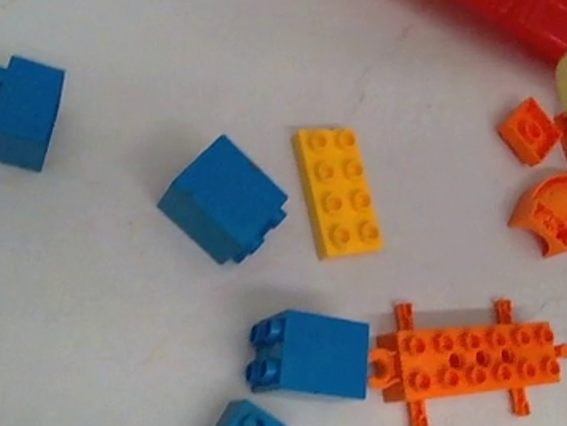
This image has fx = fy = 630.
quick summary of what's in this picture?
Blue, yellow and orange toy building bricks are scattered on a white surface, with part of a red object at the top right.
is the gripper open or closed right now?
Can't tell, the gripper's jaws aren't clearly visible in this shot.
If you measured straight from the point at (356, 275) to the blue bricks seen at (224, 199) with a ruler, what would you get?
Roughly 84 mm.
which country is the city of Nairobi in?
Kenya
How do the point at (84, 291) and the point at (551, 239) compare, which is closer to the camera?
The point at (84, 291).
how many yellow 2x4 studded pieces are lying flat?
just one
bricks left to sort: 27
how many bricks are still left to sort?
There are 27 bricks left to sort.
